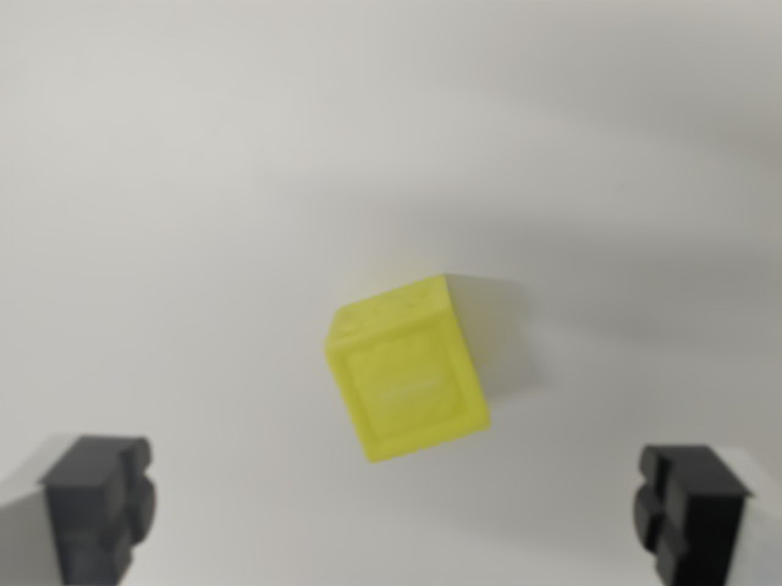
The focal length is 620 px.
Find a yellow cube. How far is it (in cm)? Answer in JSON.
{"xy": [397, 354], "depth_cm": 24.1}
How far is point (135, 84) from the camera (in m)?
0.26
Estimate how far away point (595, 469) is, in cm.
30.7
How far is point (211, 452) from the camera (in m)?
0.31
